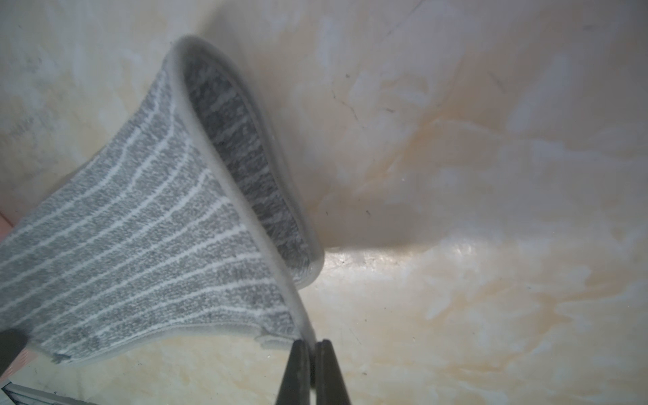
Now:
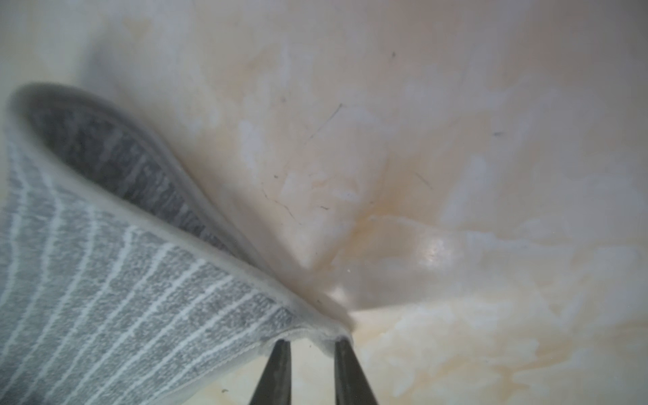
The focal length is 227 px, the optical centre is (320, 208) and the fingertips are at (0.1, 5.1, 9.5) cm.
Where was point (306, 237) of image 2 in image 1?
[366, 142]
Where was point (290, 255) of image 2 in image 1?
[348, 161]
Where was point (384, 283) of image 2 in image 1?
[436, 195]
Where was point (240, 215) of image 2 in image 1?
[306, 117]
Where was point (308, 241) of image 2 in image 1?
[368, 146]
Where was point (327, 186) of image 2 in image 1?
[396, 87]
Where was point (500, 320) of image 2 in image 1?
[552, 242]
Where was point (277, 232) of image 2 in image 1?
[338, 136]
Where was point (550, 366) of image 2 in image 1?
[600, 298]
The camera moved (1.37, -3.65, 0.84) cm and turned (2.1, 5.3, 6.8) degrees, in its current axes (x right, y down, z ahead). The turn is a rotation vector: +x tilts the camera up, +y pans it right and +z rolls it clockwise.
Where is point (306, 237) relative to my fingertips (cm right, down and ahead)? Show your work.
In image 1: (366, 142)
Lens distortion: small
Corrected for the turn = (366, 142) rotated by (-2.1, -5.3, -6.8) degrees = (337, 148)
Disparity in y = 148 - 237 = -89 px
Pixels from centre = 148 - 208 = -60 px
Depth = (focal length * move down - pixels from centre * move ahead) / disparity = (227 * (-3.65) - (-60) * 0.84) / (-89) = (-828.55 - (-50.4)) / (-89) = -778.15 / (-89) = 8.7 cm
Right of the camera = (x - centre x) * depth / focal length = (306 - 320) * 8.7 / 227 = -0.5 cm
Down from the camera = (y - centre y) * depth / focal length = (237 - 208) * 8.7 / 227 = 1.1 cm
From the fingertips = (right, down, depth) - fingertips = (-0.5, 1.1, 8.7) - (0.1, 5.1, 9.5) = (-0.6, -4.0, -0.8) cm
Between the fingers? no
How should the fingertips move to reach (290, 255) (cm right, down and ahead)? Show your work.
In image 1: (348, 161)
Lens distortion: small, but non-square pixels can throw off triangulation
Depth by eye ~ 9.9 cm
Right of the camera ~ -1.3 cm
Down from the camera ~ 1.9 cm
From the fingertips = (right, down, depth) - fingertips = (-1.3, 1.9, 9.9) - (0.1, 5.1, 9.5) = (-1.4, -3.2, 0.4) cm
Between the fingers? no
